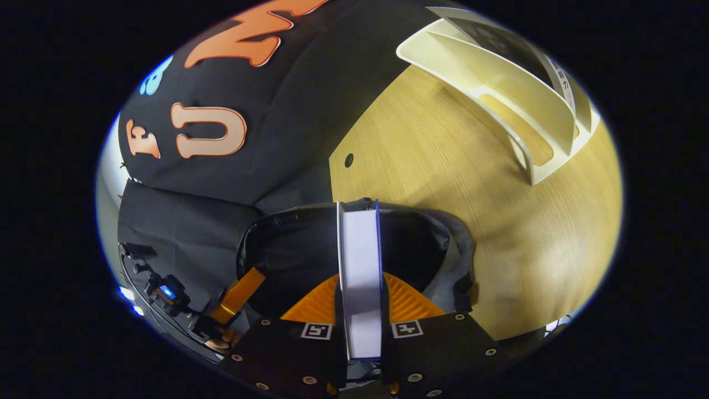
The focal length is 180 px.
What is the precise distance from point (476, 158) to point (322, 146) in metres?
0.59

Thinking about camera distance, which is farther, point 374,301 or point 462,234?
point 462,234

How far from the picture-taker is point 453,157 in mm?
288

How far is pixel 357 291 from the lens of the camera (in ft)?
0.40

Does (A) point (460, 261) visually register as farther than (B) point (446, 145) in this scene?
No

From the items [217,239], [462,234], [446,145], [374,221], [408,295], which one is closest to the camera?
[408,295]

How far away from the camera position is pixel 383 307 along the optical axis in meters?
0.09

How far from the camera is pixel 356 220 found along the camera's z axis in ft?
0.47

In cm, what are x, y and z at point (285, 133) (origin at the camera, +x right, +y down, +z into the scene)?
(-25.5, -29.1, 56.2)

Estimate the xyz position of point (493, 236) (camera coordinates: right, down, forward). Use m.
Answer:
(0.211, 0.056, 0.210)

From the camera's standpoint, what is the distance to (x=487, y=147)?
0.23 meters

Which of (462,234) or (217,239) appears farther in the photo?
(217,239)

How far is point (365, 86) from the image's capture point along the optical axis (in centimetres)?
46.1

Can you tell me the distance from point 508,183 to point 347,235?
252 mm

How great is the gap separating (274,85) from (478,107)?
51.9 centimetres

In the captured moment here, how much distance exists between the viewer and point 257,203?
0.91 metres

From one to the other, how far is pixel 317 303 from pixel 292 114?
0.60 m

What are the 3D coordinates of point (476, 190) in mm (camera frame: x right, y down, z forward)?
(199, -25, 247)

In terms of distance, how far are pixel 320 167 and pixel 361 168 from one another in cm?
33.8

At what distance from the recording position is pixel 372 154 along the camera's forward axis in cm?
51.5

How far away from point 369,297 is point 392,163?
385 millimetres

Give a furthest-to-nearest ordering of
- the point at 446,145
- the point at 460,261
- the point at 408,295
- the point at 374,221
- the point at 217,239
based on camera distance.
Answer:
the point at 217,239 → the point at 446,145 → the point at 460,261 → the point at 374,221 → the point at 408,295

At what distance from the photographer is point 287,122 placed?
519mm
